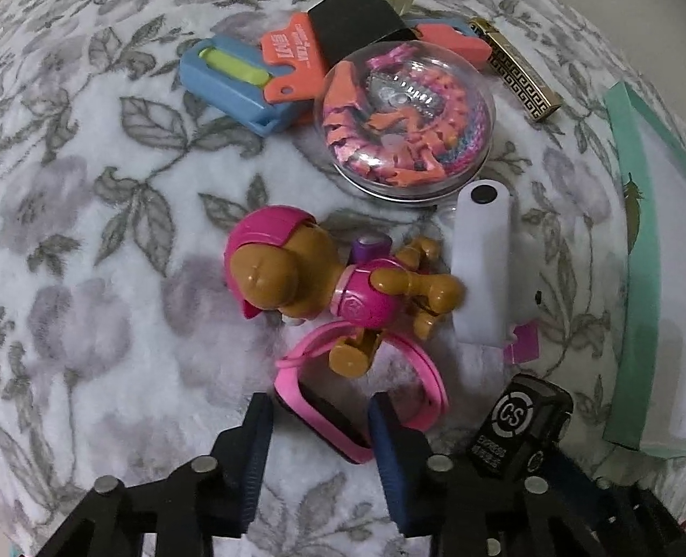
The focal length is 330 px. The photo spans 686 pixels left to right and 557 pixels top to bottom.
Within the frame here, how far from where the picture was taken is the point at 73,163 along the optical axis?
0.399ft

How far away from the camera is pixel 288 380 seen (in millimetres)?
106

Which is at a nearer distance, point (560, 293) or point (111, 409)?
point (111, 409)

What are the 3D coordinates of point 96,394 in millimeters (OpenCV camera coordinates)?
(-105, 47, 106)

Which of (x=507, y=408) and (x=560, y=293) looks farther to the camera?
(x=560, y=293)

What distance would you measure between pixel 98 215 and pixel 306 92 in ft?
0.350

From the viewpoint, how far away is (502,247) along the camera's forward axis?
3.76 inches

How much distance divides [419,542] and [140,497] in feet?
0.416

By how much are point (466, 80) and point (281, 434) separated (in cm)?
15.8

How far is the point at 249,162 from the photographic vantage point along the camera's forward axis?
134 millimetres

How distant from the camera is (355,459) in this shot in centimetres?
10.6

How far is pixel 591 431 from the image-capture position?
0.139m

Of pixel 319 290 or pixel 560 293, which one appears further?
pixel 560 293

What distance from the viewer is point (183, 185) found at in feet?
0.420

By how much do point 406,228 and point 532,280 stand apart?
0.188 feet

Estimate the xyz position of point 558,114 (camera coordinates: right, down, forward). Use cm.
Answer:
(15.1, -11.9, 17.4)

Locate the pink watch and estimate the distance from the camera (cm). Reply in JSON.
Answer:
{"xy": [362, 406], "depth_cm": 12.4}

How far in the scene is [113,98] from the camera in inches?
5.15
